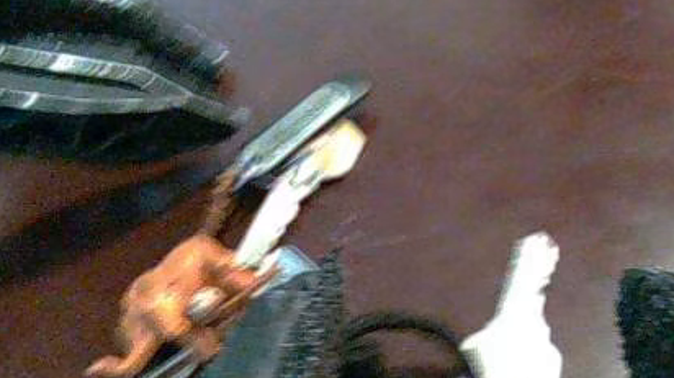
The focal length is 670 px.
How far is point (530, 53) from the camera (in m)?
0.199
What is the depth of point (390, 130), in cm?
18.8
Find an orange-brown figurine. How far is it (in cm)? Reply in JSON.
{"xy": [157, 300], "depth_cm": 15.0}
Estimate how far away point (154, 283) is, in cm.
15.4
